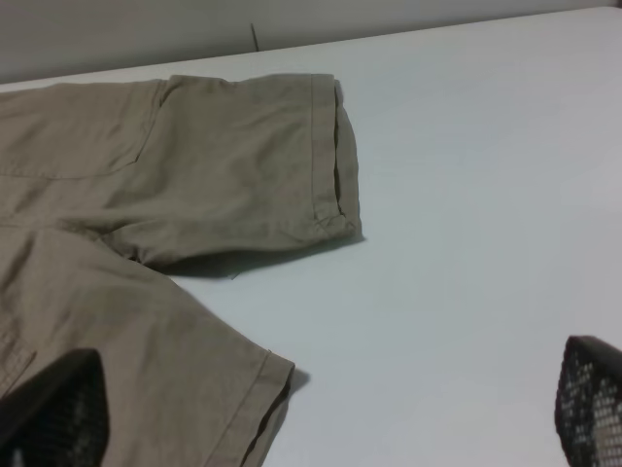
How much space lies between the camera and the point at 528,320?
418mm

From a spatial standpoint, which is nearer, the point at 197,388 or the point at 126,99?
the point at 197,388

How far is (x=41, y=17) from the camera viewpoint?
0.649 m

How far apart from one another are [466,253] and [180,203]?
0.792 feet

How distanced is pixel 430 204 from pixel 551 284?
0.380ft

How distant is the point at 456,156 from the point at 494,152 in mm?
33

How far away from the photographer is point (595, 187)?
48.8cm

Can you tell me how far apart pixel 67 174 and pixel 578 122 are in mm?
473

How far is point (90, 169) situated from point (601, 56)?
511 mm

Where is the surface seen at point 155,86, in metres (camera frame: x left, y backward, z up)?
(0.161, -0.611, 0.152)

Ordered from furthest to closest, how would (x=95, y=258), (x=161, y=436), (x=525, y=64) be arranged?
1. (x=525, y=64)
2. (x=95, y=258)
3. (x=161, y=436)

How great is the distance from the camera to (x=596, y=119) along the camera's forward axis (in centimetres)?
53.9

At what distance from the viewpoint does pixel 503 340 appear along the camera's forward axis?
411 mm

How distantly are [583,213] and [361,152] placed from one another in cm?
19.5

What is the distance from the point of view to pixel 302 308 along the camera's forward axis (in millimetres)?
446

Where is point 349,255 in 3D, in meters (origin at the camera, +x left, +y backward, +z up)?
(-0.029, -0.473, -0.017)

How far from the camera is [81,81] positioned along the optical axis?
26.39 inches

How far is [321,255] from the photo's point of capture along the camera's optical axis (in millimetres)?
476

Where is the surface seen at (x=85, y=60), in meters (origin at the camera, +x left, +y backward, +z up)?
(0.266, -0.696, 0.201)

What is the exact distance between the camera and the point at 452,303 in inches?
17.09

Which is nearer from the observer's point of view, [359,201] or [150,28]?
[359,201]

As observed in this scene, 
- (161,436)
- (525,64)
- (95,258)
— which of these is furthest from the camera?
(525,64)

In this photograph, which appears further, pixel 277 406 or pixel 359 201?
pixel 359 201
